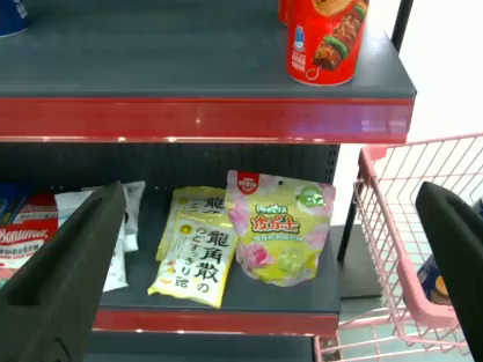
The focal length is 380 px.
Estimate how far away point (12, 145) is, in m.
0.786
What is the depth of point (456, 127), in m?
1.986
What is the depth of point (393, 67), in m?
0.359
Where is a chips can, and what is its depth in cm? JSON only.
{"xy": [324, 21], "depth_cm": 30.2}
